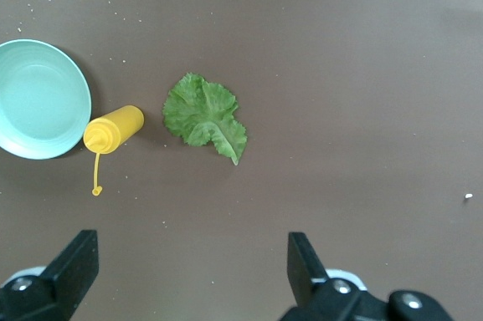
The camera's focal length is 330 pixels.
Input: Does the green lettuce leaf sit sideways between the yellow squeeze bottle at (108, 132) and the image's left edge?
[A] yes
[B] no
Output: B
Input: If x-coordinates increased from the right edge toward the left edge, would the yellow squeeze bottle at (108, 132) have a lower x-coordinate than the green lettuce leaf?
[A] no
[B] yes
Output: A
